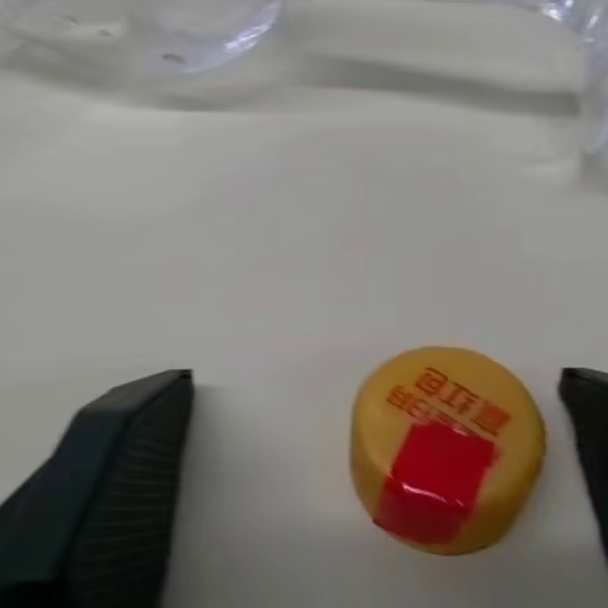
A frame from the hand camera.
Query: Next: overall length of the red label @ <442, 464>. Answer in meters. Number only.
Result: 0.018
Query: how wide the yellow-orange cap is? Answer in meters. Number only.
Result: 0.028
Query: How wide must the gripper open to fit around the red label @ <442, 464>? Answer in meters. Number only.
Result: 0.012
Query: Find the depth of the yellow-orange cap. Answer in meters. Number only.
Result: 0.088
